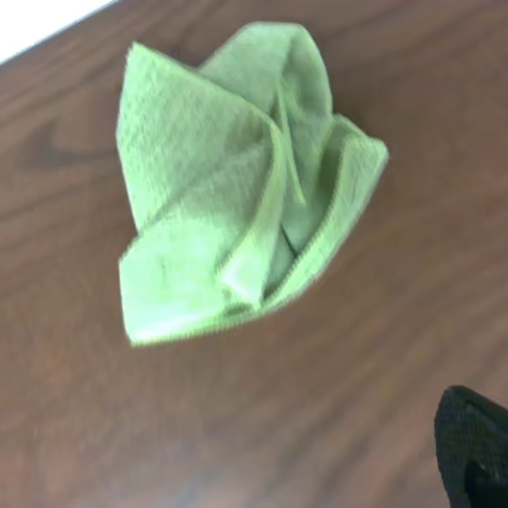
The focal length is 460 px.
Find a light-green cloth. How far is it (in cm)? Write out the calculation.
Pixel: (196, 117)
Endpoints: (127, 184), (376, 179)
Span in the image = √((376 - 127)² + (184 - 179)²) = 249 px
Actual span ≈ 13.8 cm
Distance from the camera = focal length · actual span / span in the image = 460 · 13.8 / 249 = 25.5 cm
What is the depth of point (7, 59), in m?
0.329
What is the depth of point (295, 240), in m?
0.243
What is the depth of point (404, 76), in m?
0.272
